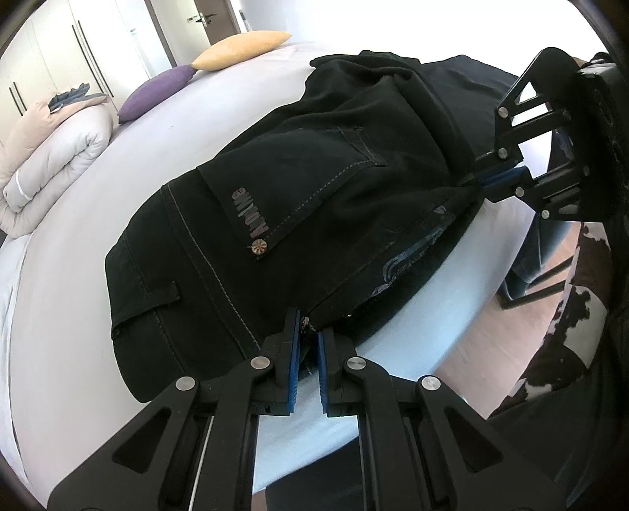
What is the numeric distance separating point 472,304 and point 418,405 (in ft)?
0.39

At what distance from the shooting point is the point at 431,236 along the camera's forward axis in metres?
0.14

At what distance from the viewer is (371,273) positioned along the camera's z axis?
12.6 centimetres

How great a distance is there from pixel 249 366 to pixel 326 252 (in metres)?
0.08

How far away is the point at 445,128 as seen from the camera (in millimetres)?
188

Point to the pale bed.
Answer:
(79, 275)

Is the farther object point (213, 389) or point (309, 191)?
point (309, 191)

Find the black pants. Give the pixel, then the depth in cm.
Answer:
(315, 189), 15.4 cm

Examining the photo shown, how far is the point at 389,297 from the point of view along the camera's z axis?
0.483ft

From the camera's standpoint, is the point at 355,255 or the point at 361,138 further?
the point at 361,138

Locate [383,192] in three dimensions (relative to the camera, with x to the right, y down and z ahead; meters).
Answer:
(0.049, -0.044, 0.159)

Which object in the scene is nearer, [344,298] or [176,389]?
[176,389]

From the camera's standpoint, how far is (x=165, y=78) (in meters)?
0.75

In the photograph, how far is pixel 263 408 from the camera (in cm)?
6.4

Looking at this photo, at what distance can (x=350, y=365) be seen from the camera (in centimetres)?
7.7

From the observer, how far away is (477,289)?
152 millimetres

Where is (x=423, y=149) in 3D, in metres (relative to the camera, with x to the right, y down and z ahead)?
(0.098, -0.093, 0.182)

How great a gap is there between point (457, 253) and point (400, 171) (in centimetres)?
7.6

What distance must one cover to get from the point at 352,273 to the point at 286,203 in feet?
0.20
